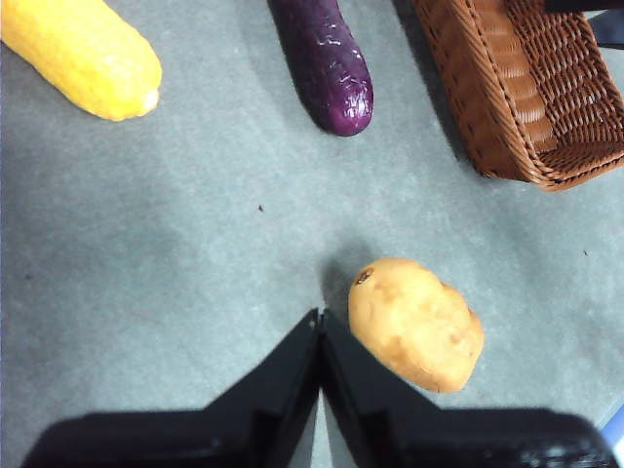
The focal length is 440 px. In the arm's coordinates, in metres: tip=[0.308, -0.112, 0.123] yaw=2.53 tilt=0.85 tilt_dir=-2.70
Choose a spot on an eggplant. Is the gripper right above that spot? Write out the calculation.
Eggplant: pixel (322, 51)
Spot straight below the gripper: (210, 356)
Gap right in the picture: about 0.044 m
Gap up in the picture: about 0.184 m
Picture right, in the arm's axes = (cos(yaw), sin(yaw)) = (cos(2.53), sin(2.53)) = (-0.819, 0.574)
Picture up, in the arm's axes = (-sin(yaw), cos(yaw)) = (-0.574, -0.819)
Move = gap right * picture right + gap up * picture up = 0.044 * (-0.819, 0.574) + 0.184 * (-0.574, -0.819) = (-0.142, -0.125) m
New position = tip + move = (0.308, -0.112) + (-0.142, -0.125) = (0.166, -0.237) m
Distance to move = sqrt((-0.142)^2 + (-0.125)^2) = 0.189 m
Lined up (within 0.02 m)? 0.189 >= 0.02, so no
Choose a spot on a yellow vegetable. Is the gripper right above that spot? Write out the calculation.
Yellow vegetable: pixel (412, 321)
Spot straight below the gripper: (210, 356)
Gap right in the picture: about 0.091 m
Gap up in the picture: about 0.017 m
Picture right, in the arm's axes = (cos(yaw), sin(yaw)) = (cos(2.53), sin(2.53)) = (-0.819, 0.574)
Picture up, in the arm's axes = (-sin(yaw), cos(yaw)) = (-0.574, -0.819)
Move = gap right * picture right + gap up * picture up = 0.091 * (-0.819, 0.574) + 0.017 * (-0.574, -0.819) = (-0.084, 0.038) m
New position = tip + move = (0.308, -0.112) + (-0.084, 0.038) = (0.224, -0.074) m
Distance to move = sqrt((-0.084)^2 + 0.038^2) = 0.092 m
Lined up (within 0.02 m)? 0.092 >= 0.02, so no
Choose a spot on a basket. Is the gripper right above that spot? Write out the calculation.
Basket: pixel (536, 99)
Spot straight below the gripper: (210, 356)
Gap right in the picture: about 0.308 m
Gap up in the picture: about 0.261 m
Picture right, in the arm's axes = (cos(yaw), sin(yaw)) = (cos(2.53), sin(2.53)) = (-0.819, 0.574)
Picture up, in the arm's axes = (-sin(yaw), cos(yaw)) = (-0.574, -0.819)
Move = gap right * picture right + gap up * picture up = 0.308 * (-0.819, 0.574) + 0.261 * (-0.574, -0.819) = (-0.402, -0.037) m
New position = tip + move = (0.308, -0.112) + (-0.402, -0.037) = (-0.094, -0.149) m
Distance to move = sqrt((-0.402)^2 + (-0.037)^2) = 0.404 m
Lined up (within 0.02 m)? 0.404 >= 0.02, so no
